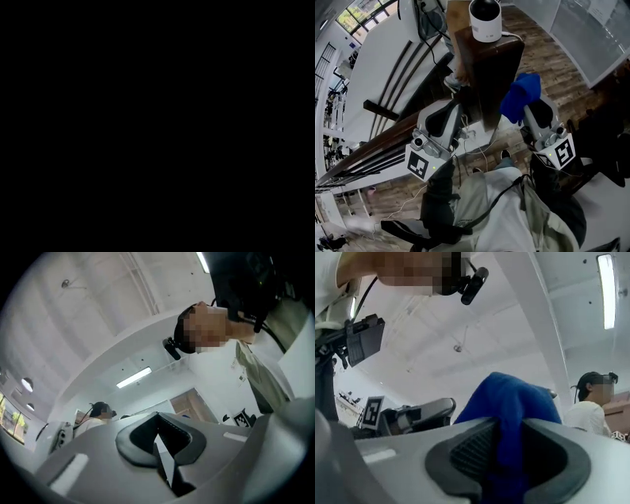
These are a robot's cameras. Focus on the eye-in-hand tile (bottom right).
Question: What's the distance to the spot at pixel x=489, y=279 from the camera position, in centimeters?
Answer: Its depth is about 174.3 cm.

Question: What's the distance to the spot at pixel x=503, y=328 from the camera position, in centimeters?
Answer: Its depth is about 253.7 cm.

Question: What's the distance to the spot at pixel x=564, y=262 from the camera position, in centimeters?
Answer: Its depth is about 100.3 cm.

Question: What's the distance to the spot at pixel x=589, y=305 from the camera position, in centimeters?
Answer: Its depth is about 137.1 cm.

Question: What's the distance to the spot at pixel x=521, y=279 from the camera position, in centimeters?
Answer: Its depth is about 60.6 cm.

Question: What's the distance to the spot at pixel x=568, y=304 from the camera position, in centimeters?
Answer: Its depth is about 158.2 cm.

